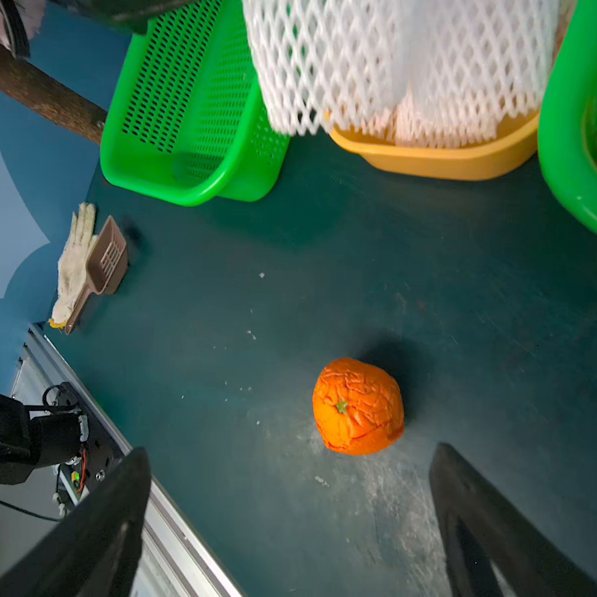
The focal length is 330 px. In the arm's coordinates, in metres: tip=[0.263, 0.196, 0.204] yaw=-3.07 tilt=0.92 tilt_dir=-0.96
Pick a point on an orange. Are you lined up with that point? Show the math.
Orange: pixel (356, 396)
Where the gripper would land, going straight down: (430, 421)
Offset right in the image ~ -0.030 m
Offset up in the image ~ 0.017 m
Image right, in the arm's axes = (cos(yaw), sin(yaw)) = (cos(-3.07), sin(-3.07)) = (-0.997, -0.072)
Image up, in the arm's axes = (-sin(yaw), cos(yaw)) = (0.072, -0.997)
Move = offset right * image right + offset up * image up = -0.030 * (-0.997, -0.072) + 0.017 * (0.072, -0.997) = (0.031, -0.015) m
Target = tip + move = (0.263, 0.196) + (0.031, -0.015) = (0.294, 0.181) m
Length of the move = sqrt(0.031**2 + (-0.015)**2) = 0.034 m
Lined up (within 0.02 m)? 0.034 >= 0.02, so no
